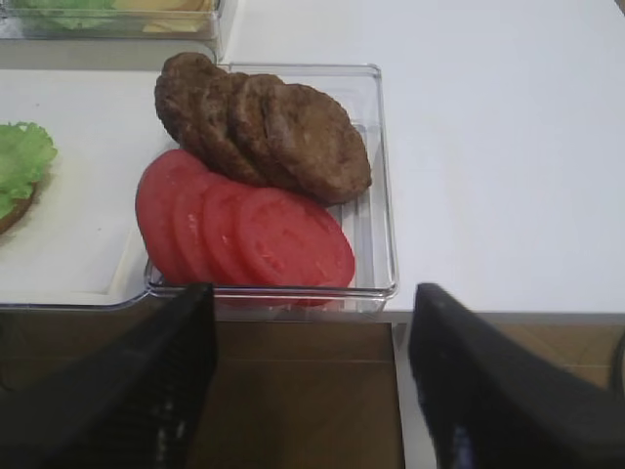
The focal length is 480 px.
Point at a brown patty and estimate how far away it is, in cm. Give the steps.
Pixel: (313, 139)
Opposite edges: (282, 85), (348, 199)
Size in the image = √((348 − 282)² + (199 − 85)²) = 132 px
Physical size ≈ 8.8 cm
Distance = focal length × physical size / size in the image = 480 × 8.8 / 132 = 32.0 cm
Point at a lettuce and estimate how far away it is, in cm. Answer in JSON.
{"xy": [26, 147], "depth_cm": 34.6}
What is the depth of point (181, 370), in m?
0.099
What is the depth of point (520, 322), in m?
0.297
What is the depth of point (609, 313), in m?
0.292
